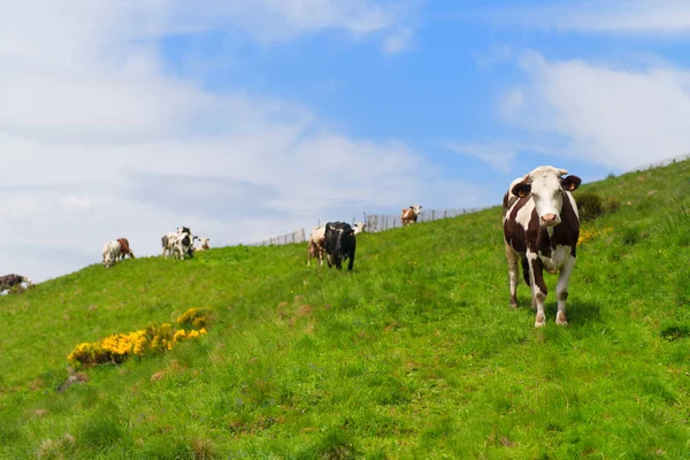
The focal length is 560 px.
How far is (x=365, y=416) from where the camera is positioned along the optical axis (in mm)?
8172

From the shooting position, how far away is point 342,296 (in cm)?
1377

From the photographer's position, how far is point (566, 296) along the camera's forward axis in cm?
1037

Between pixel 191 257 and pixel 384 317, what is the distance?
30.1 metres

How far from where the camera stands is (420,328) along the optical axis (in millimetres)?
11719

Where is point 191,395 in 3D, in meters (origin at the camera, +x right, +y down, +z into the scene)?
(-2.76, 2.97, 10.15)

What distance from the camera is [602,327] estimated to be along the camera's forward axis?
396 inches

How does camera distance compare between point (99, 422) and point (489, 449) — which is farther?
point (99, 422)

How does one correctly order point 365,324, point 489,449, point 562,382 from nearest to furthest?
1. point 489,449
2. point 562,382
3. point 365,324

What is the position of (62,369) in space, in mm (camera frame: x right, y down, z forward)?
(-10184, 5040, 20359)

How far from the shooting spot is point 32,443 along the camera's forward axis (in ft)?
32.8

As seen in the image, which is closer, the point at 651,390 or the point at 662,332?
the point at 651,390

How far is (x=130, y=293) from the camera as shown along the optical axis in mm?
32125

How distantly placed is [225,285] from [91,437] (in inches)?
861

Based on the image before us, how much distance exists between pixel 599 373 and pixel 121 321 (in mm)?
23722

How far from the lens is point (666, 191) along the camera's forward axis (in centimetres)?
1989

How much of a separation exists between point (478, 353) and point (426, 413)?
2224 mm

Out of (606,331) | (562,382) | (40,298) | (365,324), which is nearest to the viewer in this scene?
(562,382)

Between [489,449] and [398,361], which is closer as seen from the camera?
[489,449]

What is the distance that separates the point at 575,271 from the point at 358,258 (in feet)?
43.9

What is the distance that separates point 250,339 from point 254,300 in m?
7.79

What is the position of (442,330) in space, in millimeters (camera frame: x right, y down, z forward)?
(1977, 2048, 11484)

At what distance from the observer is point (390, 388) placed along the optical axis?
898 cm
